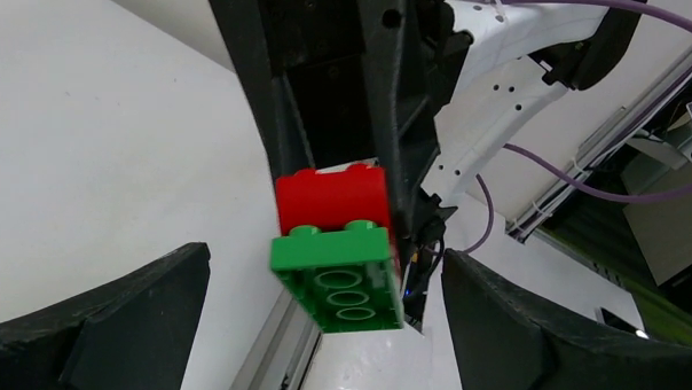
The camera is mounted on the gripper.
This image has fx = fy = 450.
Input: What is the current distance between the fingertips and the green brick?
Output: 21 mm
